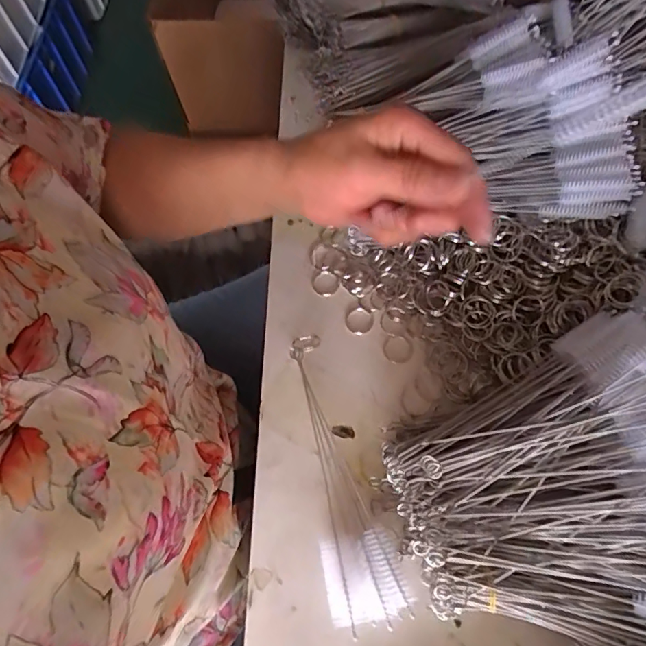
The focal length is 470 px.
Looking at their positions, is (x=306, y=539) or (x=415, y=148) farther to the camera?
(x=306, y=539)

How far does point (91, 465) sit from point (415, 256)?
0.302 metres

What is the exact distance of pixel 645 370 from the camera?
0.936 ft

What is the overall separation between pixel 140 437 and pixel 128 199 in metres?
0.204

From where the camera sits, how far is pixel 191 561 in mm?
286

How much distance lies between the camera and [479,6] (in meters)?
0.493

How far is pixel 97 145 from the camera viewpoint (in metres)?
0.347

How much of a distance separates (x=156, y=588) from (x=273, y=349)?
0.209 meters

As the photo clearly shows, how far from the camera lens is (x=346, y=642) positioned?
0.307m

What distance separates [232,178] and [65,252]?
0.111m

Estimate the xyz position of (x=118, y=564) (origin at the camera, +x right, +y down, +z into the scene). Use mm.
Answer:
(-87, 103, 201)

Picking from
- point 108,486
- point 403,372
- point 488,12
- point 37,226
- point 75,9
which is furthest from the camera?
point 75,9

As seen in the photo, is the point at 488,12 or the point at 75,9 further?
the point at 75,9

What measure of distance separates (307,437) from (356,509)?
6.4 centimetres

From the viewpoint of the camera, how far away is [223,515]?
12.69 inches

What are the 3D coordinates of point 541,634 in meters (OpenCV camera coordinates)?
(0.141, 0.201, 0.305)

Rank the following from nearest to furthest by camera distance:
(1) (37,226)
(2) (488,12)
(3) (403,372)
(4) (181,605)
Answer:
(1) (37,226) < (4) (181,605) < (3) (403,372) < (2) (488,12)

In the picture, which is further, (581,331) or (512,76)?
(512,76)

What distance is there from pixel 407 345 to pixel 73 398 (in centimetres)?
26.3

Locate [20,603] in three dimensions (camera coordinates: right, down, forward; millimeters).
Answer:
(-107, 99, 167)

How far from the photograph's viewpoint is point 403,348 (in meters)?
0.397

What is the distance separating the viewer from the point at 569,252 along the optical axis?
367 millimetres

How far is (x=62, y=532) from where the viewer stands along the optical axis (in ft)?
0.601
